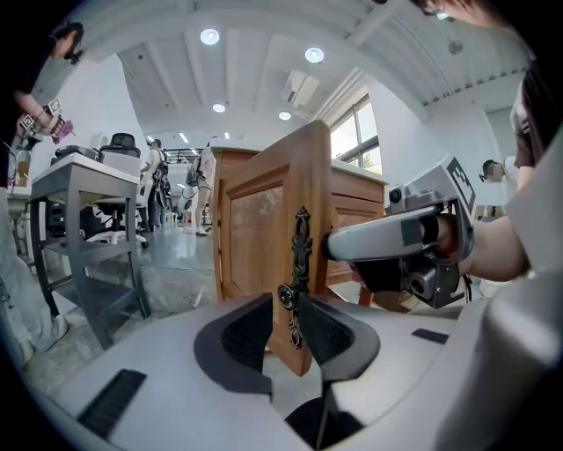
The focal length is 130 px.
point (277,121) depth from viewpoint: 606.6 centimetres
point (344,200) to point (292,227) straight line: 33.2 centimetres
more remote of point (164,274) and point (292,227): point (164,274)
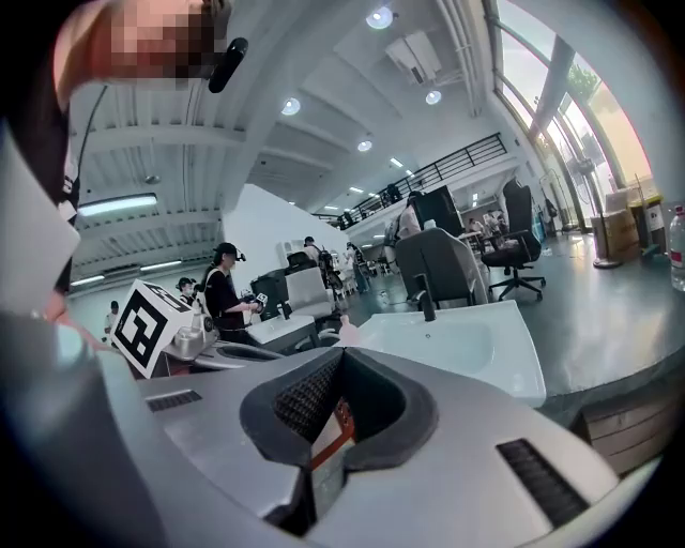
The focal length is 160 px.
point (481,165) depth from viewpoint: 390.9 centimetres
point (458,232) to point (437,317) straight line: 111.3 centimetres
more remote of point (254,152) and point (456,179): point (456,179)
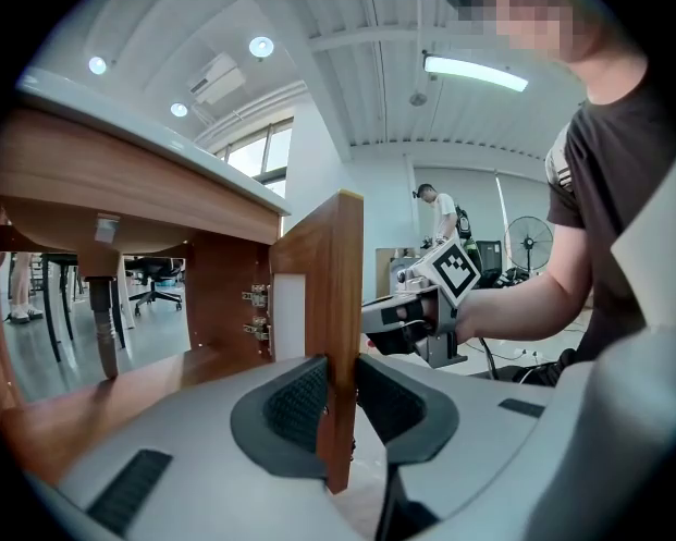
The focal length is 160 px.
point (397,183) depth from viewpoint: 258.7 centimetres
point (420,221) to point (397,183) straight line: 77.7 centimetres
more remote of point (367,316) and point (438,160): point (438,160)
